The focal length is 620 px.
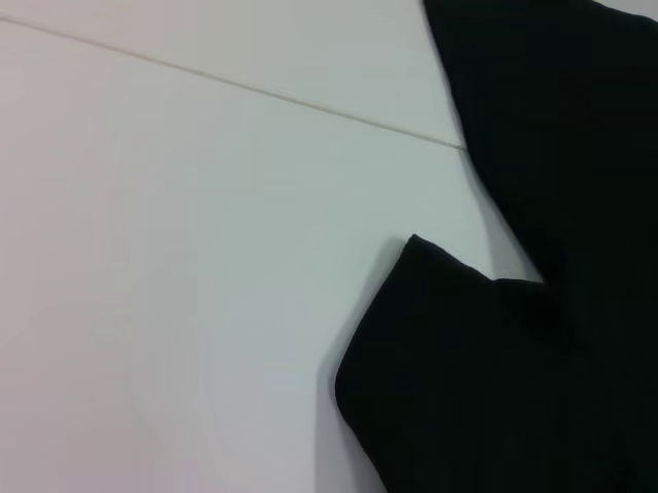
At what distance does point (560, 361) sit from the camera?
0.31 metres

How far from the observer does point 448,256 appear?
1.062 feet

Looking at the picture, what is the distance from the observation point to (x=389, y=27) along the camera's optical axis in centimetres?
45.4

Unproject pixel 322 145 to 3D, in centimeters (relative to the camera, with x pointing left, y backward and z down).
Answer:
(0.0, -34.7, -5.8)

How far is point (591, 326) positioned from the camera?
0.33 metres

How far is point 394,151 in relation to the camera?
1.207 feet

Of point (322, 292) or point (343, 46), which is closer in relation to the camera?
point (322, 292)

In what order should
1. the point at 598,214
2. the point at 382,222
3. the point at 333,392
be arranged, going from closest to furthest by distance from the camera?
1. the point at 333,392
2. the point at 382,222
3. the point at 598,214

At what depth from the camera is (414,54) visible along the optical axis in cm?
44.7

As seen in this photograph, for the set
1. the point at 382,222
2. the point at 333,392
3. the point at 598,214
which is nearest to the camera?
the point at 333,392

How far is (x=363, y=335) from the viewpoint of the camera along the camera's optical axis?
278 mm

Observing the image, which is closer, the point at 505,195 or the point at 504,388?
the point at 504,388

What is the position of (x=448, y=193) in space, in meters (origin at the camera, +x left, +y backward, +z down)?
(-0.073, -0.361, -0.033)

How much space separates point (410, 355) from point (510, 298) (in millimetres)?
75

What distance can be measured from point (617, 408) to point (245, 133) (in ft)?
0.75

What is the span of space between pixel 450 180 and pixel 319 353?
0.16 meters

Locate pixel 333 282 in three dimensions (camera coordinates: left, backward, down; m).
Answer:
(-0.005, -0.286, 0.015)

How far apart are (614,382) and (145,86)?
28.0 cm

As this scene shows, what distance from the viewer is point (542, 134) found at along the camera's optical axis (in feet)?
1.44

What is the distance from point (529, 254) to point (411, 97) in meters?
0.13

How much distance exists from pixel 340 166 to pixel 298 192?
0.04 metres

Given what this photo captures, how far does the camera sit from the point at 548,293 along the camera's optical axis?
0.33 m
